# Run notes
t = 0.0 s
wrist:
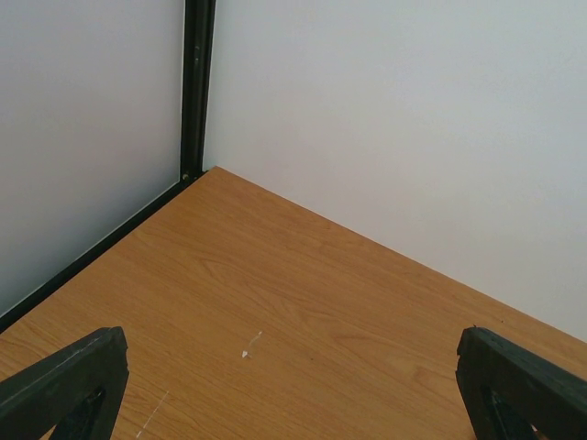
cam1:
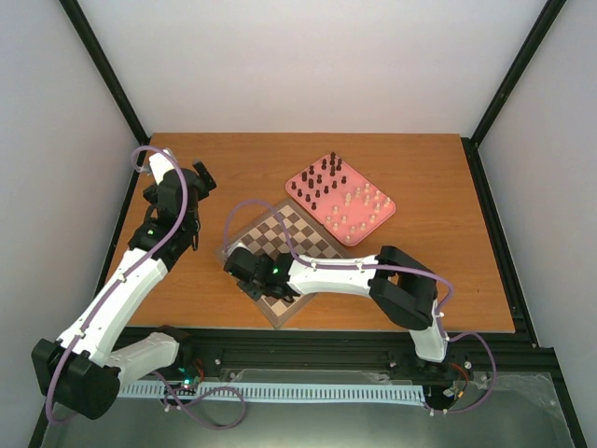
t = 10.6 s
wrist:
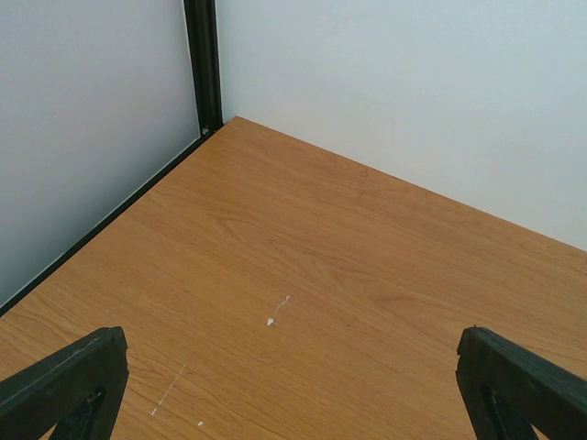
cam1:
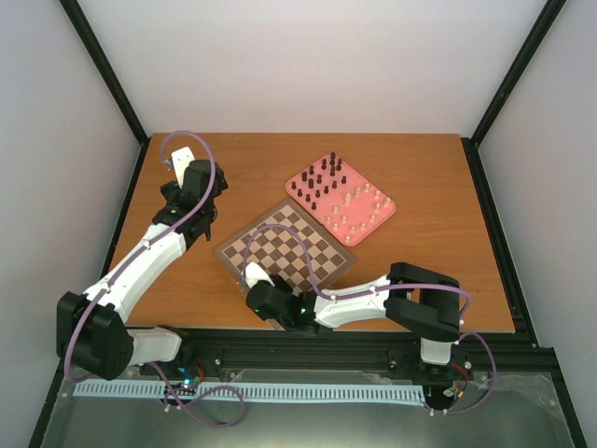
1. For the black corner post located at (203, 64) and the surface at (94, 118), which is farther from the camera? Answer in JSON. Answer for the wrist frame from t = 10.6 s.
{"result": "black corner post located at (203, 64)"}
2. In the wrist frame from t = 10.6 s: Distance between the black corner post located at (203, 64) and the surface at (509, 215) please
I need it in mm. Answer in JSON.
{"result_mm": 475}
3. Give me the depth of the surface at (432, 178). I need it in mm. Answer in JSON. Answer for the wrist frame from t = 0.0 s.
{"result_mm": 502}
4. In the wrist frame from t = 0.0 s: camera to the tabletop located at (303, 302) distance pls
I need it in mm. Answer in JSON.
{"result_mm": 476}
